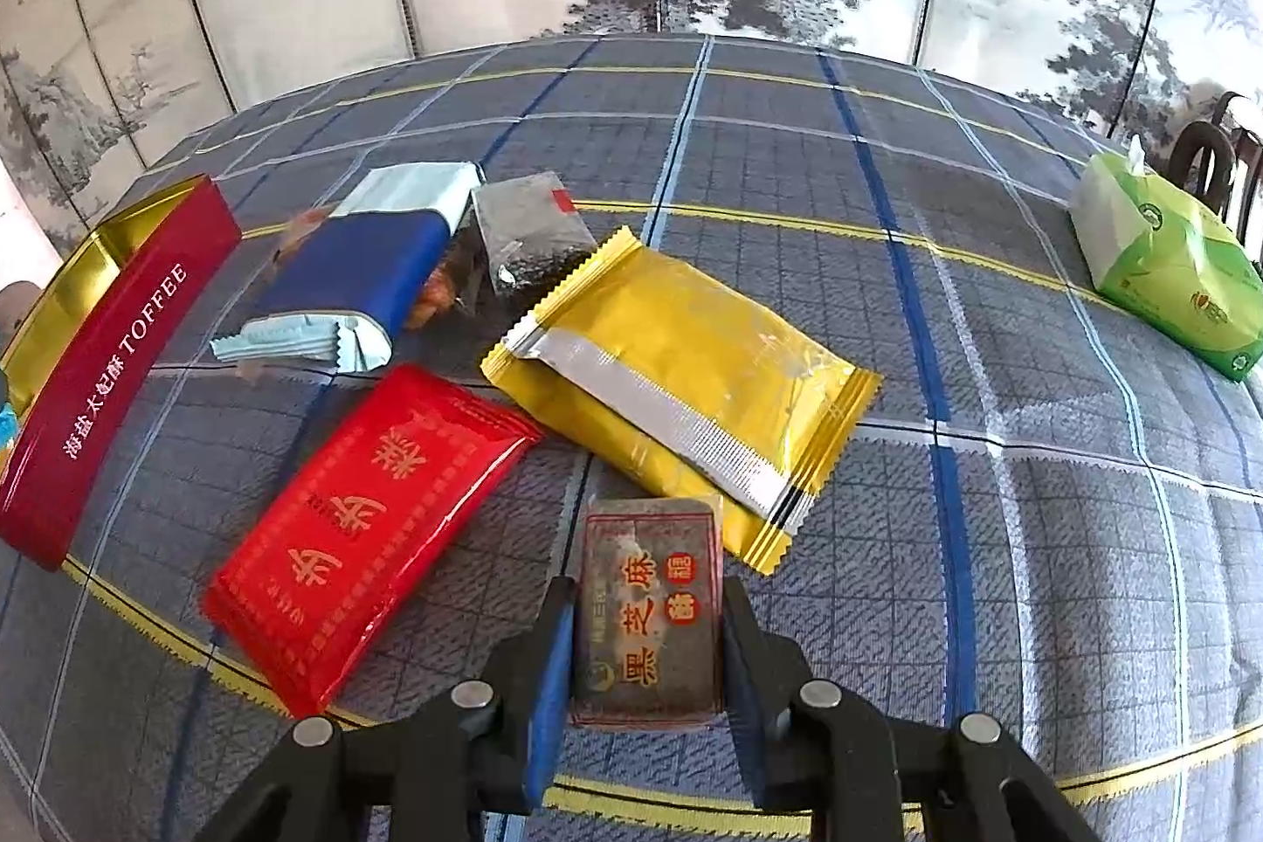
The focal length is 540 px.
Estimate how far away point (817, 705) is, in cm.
7.2
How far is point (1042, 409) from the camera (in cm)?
15.2
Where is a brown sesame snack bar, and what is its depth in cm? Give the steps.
Pixel: (650, 607)
Endpoints: (580, 611), (721, 616)
Apparent size = √((721 - 580)² + (616 - 611)²) = 141 px
Real size ≈ 2.8 cm
Distance from the camera = focal length × real size / apparent size = 540 × 2.8 / 141 = 10.7 cm
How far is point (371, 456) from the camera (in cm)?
13.7
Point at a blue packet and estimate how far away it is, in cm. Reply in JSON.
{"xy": [357, 275], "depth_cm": 14.1}
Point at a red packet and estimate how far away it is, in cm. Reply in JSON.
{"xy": [366, 528], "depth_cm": 12.6}
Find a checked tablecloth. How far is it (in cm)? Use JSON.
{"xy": [1047, 546], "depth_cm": 12.5}
